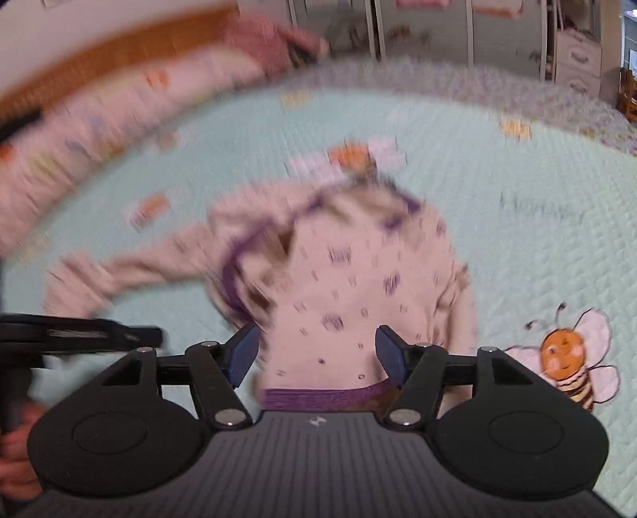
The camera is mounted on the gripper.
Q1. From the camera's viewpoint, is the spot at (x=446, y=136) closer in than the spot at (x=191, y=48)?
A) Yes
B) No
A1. A) Yes

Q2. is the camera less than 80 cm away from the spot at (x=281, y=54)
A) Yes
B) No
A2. B) No

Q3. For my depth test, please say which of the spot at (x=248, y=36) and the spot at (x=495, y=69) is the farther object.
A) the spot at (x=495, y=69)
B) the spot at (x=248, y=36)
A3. A) the spot at (x=495, y=69)

